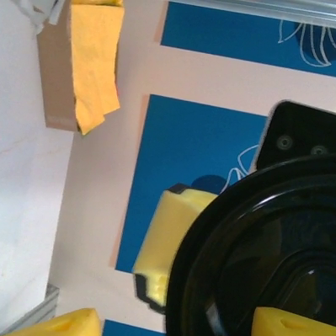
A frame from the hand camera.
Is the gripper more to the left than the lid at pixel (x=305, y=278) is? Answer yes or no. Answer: yes
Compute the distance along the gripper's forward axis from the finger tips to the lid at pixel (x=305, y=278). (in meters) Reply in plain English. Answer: The fingertips would draw level with the lid at pixel (x=305, y=278) after a forward move of 0.012 m.
